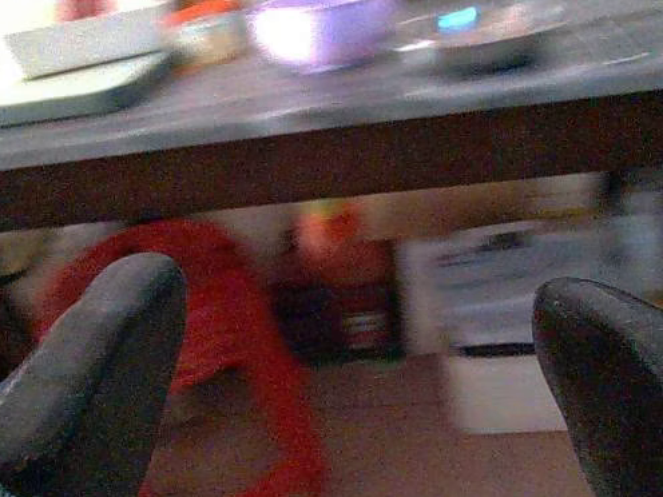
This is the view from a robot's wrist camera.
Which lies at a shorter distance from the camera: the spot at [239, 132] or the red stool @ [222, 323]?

The spot at [239, 132] is closer.

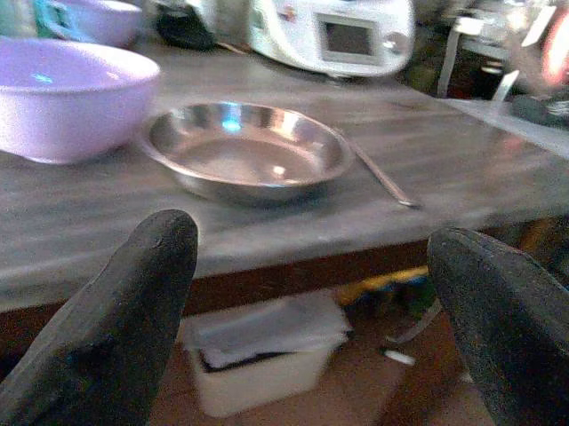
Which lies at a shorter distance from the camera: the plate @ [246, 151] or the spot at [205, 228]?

The spot at [205, 228] is closer.

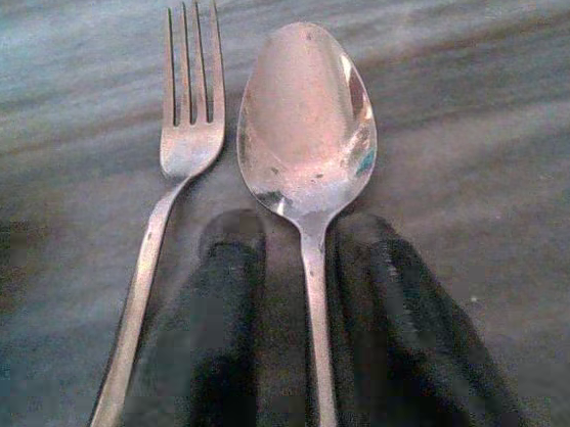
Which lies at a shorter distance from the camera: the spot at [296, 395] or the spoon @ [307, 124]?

The spot at [296, 395] is closer.

